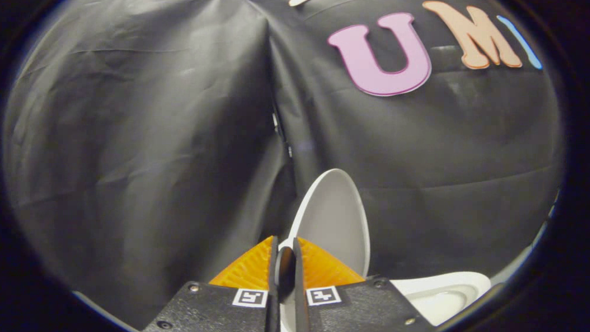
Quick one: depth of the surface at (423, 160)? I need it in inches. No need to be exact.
17 in from the camera.
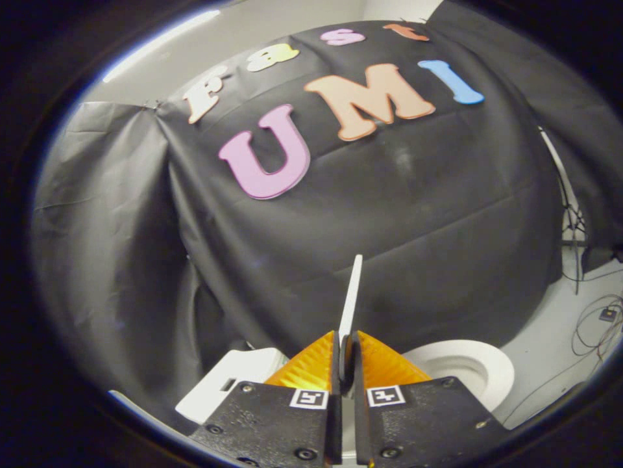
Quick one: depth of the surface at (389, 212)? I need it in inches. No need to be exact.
20 in from the camera.
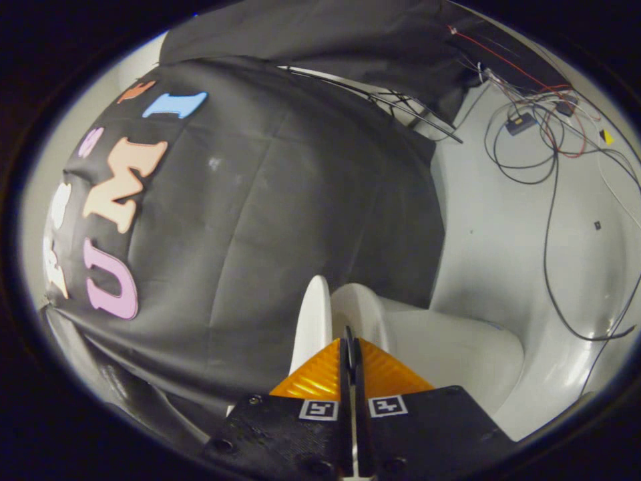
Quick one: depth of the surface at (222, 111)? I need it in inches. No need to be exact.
21 in from the camera.
